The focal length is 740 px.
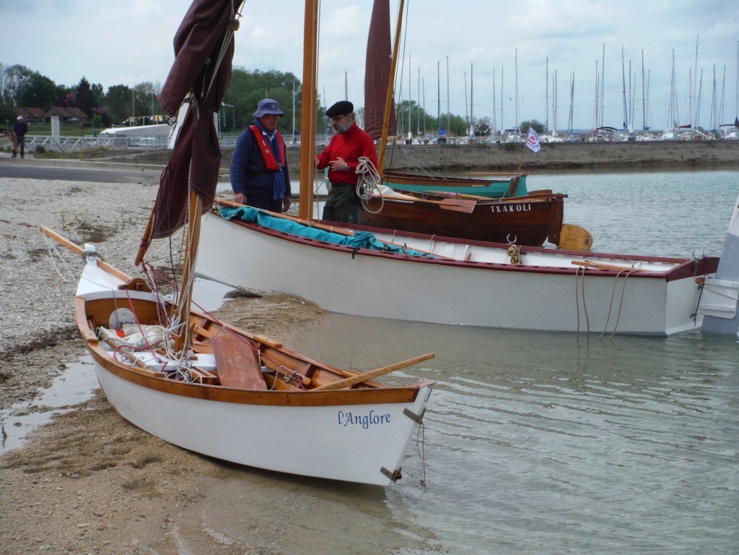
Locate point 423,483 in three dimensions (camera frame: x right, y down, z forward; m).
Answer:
(0.35, 1.31, 4.67)

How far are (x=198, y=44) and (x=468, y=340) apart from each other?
4.54 m

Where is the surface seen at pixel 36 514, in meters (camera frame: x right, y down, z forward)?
(-1.81, 1.29, 4.01)

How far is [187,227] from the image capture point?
5.30 meters

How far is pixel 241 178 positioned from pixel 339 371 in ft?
17.2

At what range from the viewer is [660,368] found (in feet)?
23.5

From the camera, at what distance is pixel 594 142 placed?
59.2m

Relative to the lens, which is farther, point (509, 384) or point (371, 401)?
point (509, 384)

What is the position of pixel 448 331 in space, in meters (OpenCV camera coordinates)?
(0.89, 0.60, 8.27)

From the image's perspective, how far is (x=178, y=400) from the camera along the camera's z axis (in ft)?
15.1

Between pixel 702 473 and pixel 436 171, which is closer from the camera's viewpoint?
pixel 702 473

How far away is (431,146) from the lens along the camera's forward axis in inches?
2056

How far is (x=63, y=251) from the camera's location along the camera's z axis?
10.9 m

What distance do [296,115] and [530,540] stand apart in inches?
2986

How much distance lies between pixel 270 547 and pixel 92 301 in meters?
3.34

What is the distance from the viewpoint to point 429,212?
43.3ft

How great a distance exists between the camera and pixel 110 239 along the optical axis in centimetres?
1252

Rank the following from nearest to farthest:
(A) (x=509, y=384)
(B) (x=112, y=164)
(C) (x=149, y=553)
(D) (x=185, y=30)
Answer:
1. (C) (x=149, y=553)
2. (D) (x=185, y=30)
3. (A) (x=509, y=384)
4. (B) (x=112, y=164)

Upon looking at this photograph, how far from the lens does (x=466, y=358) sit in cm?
738

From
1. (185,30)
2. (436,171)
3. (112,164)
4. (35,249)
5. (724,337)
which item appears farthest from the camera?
(436,171)

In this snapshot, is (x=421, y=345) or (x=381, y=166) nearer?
(x=421, y=345)

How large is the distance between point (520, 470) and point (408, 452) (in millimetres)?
772

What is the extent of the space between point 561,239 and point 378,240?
4170 millimetres
